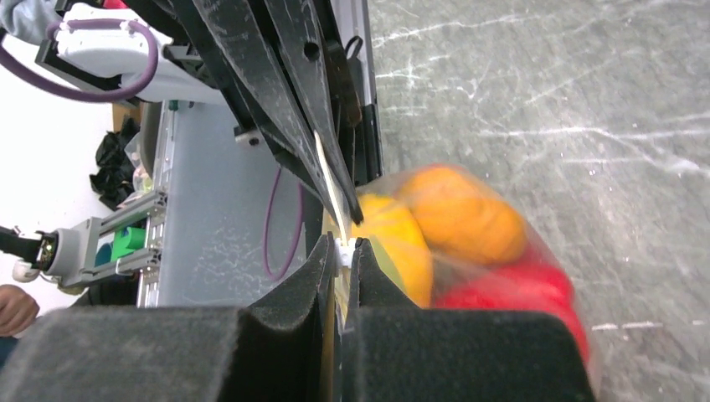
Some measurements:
Question: Give the depth of pixel 153,201 relative to the camera.
(A) 120.9 centimetres (B) 73.3 centimetres (C) 199.6 centimetres
Answer: (B)

Question: How far off is pixel 486,89 from whoever took this picture?
(A) 56.5 centimetres (B) 82.3 centimetres (C) 119.8 centimetres (D) 38.8 centimetres
Answer: (D)

Question: Tell me the distance from the viewpoint to pixel 22,262.
(A) 79.9 centimetres (B) 162.7 centimetres
Answer: (A)

